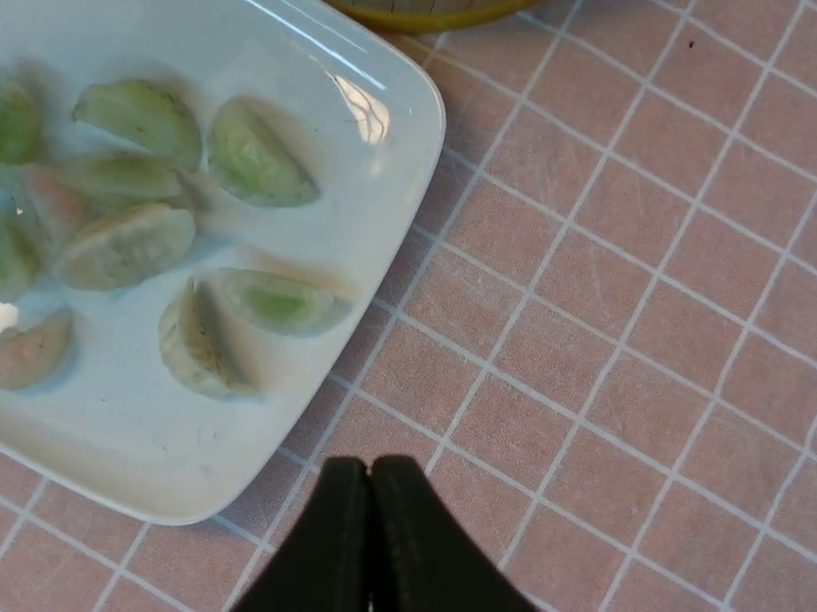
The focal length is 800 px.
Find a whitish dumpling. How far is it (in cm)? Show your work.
Pixel: (194, 360)
Edge pixels: (169, 305), (222, 398)
Span in the image = sqrt((222 - 169)**2 + (398 - 305)**2) = 107 px
Real span ~ 4.6 cm
Distance from the camera = focal length * real span / span in the image = 800 * 4.6 / 107 = 34.4 cm
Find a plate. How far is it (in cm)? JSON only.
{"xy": [159, 450], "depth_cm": 34.8}
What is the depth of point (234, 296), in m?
0.35
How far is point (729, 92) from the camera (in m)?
0.38
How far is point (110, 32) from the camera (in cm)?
37.4
